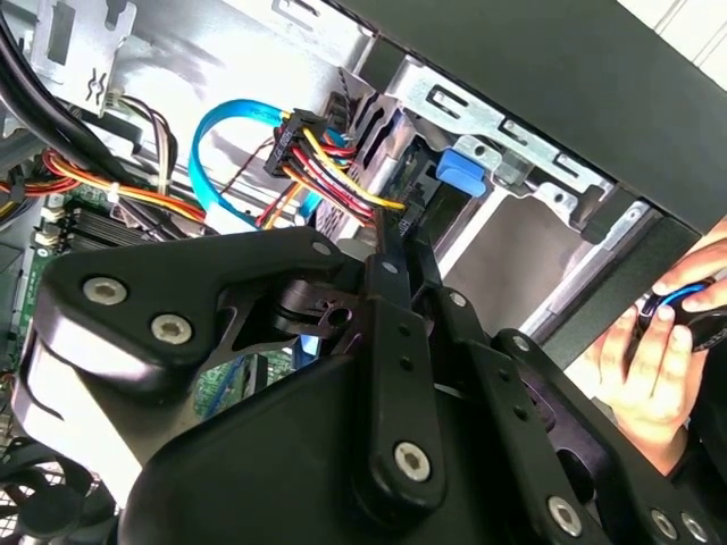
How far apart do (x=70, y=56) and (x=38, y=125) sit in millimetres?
59

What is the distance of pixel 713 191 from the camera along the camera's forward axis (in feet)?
0.477

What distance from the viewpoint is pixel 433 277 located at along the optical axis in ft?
0.457

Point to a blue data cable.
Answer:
(198,160)

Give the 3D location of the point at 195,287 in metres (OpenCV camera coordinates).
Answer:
(-0.030, 0.003, 0.081)

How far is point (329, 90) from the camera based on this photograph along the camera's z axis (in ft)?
0.928

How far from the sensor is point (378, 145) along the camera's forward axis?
0.633 feet

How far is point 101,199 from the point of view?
295mm

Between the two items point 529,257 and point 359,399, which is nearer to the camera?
point 359,399

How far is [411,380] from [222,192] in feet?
0.868

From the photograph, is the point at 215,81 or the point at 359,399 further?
the point at 215,81

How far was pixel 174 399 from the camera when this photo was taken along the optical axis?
0.235 feet

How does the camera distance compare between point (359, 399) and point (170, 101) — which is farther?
point (170, 101)

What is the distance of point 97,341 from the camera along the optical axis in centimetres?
6.5

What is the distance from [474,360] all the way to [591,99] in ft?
0.279

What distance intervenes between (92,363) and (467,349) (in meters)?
0.073

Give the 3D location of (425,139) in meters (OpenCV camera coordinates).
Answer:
(0.022, -0.045, 0.156)

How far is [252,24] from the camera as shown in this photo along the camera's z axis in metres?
0.260
